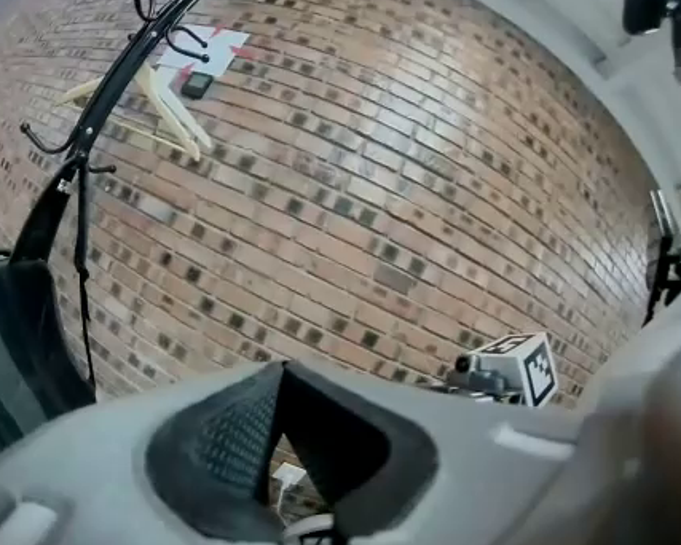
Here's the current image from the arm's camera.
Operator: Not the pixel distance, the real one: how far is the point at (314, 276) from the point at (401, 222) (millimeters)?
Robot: approximately 283 millimeters
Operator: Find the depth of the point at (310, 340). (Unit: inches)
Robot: approximately 25.8 inches
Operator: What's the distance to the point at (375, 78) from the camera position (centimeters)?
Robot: approximately 63.5 centimeters
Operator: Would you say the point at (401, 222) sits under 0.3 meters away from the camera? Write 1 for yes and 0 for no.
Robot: 0
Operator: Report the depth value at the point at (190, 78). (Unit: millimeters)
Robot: approximately 534 millimeters
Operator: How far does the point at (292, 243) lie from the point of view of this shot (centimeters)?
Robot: approximately 63.0 centimeters
